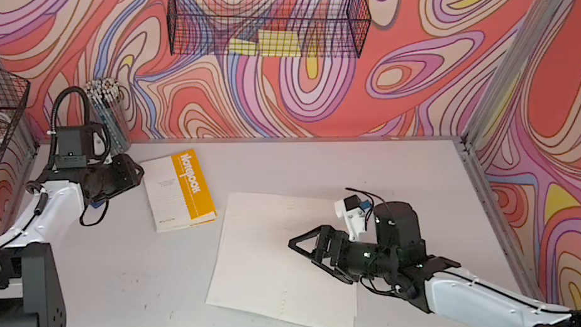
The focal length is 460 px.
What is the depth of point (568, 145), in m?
0.905
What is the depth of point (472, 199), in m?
1.119
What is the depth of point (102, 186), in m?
0.821
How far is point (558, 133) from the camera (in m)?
0.938
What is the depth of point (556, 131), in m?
0.939
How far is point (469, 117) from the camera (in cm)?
121.9
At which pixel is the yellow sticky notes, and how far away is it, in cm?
(266, 43), 83.7 cm
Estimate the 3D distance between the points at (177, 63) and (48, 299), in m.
0.713
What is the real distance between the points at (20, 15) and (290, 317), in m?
0.847
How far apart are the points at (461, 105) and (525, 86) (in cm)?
16.1
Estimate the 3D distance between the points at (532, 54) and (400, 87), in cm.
28.0
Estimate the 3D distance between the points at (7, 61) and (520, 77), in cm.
117.9
